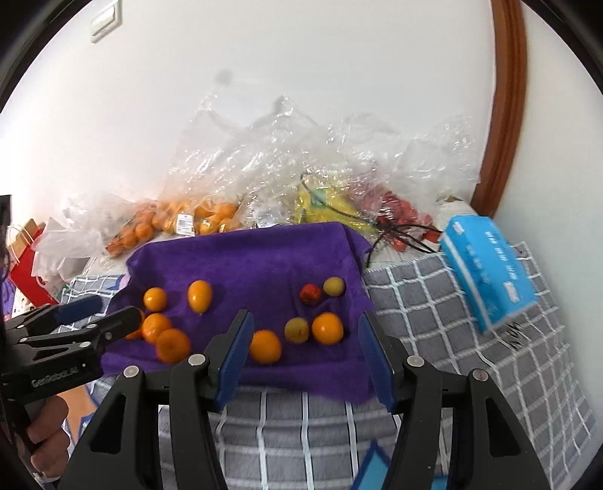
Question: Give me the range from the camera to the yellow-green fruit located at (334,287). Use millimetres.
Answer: roughly 272 millimetres

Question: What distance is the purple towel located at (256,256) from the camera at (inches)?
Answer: roughly 13.3 inches

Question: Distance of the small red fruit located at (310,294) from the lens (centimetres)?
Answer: roughly 26.9 centimetres

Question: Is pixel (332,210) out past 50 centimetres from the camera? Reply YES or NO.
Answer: NO

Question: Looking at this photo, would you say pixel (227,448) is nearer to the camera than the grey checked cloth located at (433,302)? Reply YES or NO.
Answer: YES

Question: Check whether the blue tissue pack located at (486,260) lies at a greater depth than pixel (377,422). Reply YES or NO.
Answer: YES

